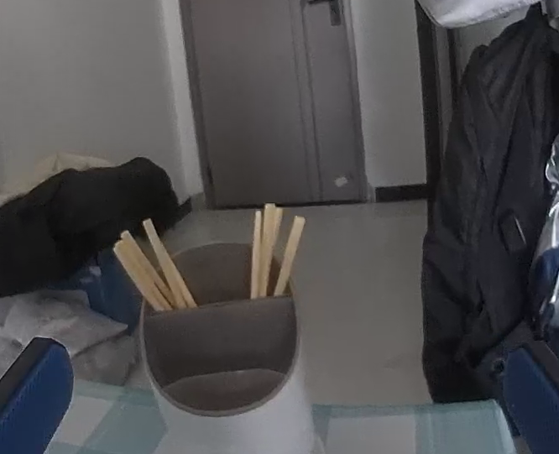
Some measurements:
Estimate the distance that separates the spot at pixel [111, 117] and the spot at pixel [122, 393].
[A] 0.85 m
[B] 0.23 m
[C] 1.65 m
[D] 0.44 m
C
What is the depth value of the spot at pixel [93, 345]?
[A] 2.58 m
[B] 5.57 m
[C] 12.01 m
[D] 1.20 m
D
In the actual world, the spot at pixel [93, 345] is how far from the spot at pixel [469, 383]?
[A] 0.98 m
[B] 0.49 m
A
